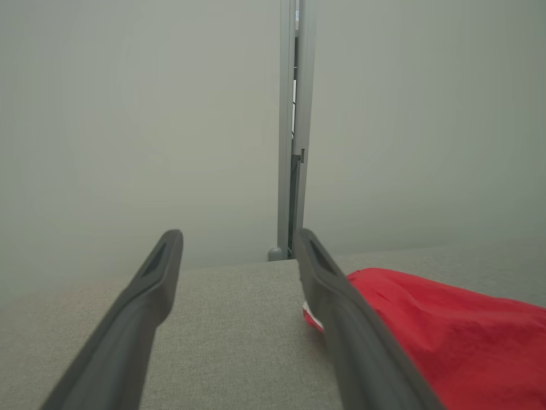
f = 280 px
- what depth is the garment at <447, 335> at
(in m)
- The garment at <447, 335> sits about 0.232 metres away.
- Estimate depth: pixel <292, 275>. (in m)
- Roughly 0.428 metres.
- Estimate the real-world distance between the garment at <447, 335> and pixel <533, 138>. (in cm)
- That's roughly 82.7 centimetres.
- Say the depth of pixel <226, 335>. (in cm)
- It's roughly 30.0 centimetres from the lens.
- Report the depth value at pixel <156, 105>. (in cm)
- Depth: 59.2 centimetres.
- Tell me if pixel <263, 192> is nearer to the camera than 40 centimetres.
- no
